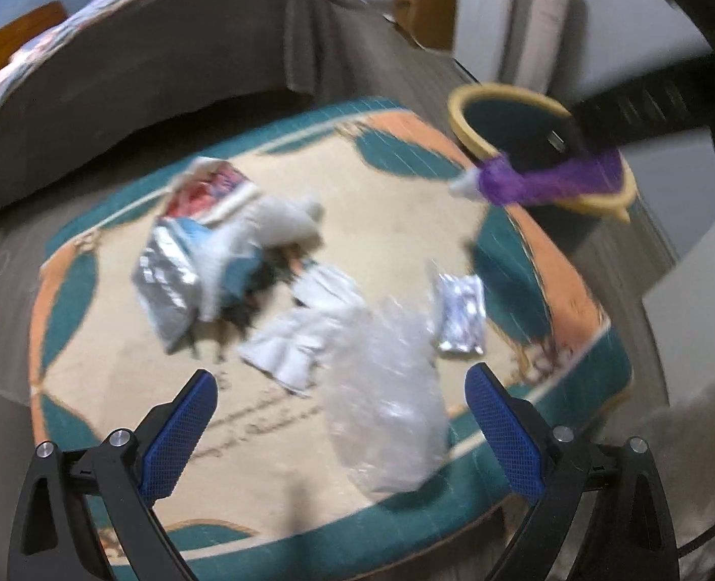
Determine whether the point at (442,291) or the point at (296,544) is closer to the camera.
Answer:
point at (296,544)
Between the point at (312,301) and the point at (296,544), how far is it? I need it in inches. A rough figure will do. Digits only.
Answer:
6
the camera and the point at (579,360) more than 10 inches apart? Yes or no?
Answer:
no
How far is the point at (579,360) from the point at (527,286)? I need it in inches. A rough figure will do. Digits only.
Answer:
3
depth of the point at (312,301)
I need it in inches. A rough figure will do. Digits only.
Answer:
8
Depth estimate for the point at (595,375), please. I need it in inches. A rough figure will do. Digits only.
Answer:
7
